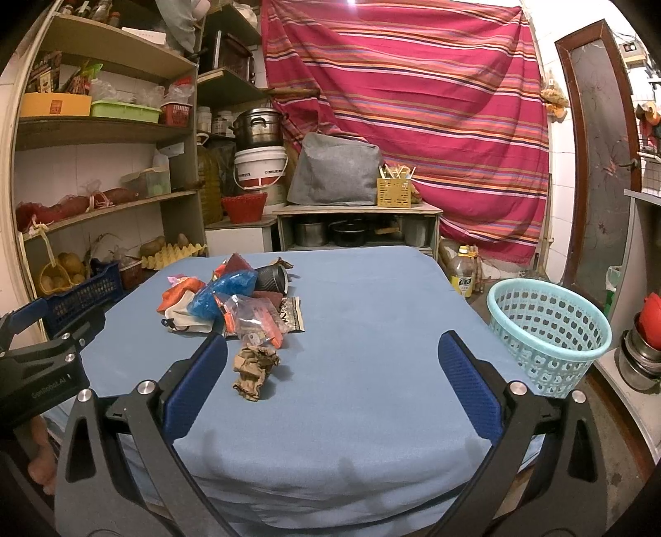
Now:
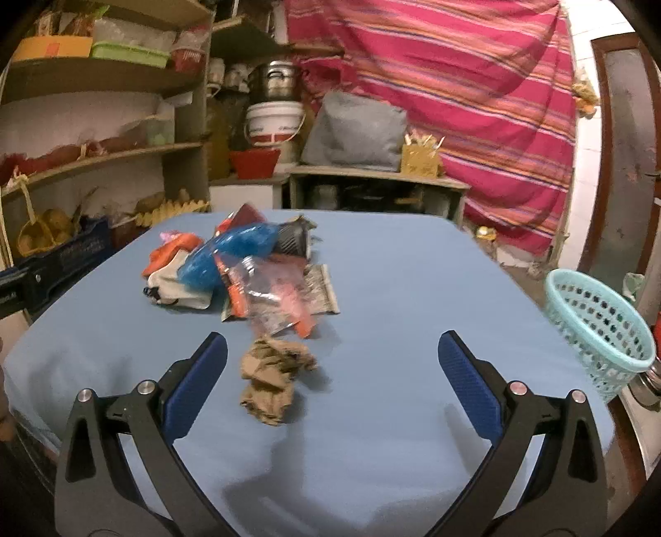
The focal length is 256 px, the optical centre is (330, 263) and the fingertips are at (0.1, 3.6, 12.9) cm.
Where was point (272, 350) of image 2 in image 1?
[253, 353]
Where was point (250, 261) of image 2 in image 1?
[236, 297]
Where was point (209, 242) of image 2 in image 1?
[209, 284]
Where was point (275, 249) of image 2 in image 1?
[257, 288]
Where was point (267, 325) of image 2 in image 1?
[252, 341]
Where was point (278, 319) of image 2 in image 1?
[260, 336]
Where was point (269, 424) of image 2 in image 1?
[251, 400]
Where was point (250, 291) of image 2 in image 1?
[239, 318]
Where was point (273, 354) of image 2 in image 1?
[254, 356]
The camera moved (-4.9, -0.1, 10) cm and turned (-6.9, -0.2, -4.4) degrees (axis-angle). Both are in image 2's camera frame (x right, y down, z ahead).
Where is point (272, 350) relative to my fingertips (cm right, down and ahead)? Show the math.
In image 1: (253, 353)
Lens distortion: too large to triangulate
Estimated depth ≈ 17.5 cm
Right of the camera ≈ -4.2 cm
Down from the camera ≈ 6.4 cm
Offset = (right, down, depth) − fingertips = (-4.2, 6.4, 17.5) − (0.1, 3.6, 12.9) = (-4.3, 2.8, 4.6) cm
Is that point where the fingertips would close? no
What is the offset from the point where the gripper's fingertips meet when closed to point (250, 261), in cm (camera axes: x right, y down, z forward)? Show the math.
In image 1: (236, 297)
Lens distortion: too large to triangulate
Estimated depth ≈ 18.1 cm
Right of the camera = (x − centre x) × depth / focal length = (250 − 330) × 18.1 / 256 = -5.7 cm
Down from the camera = (y − centre y) × depth / focal length = (261 − 263) × 18.1 / 256 = -0.1 cm
Offset = (right, down, depth) − fingertips = (-5.7, -0.1, 18.1) − (0.1, 3.6, 12.9) = (-5.8, -3.7, 5.2) cm
Is that point where the fingertips would close? no
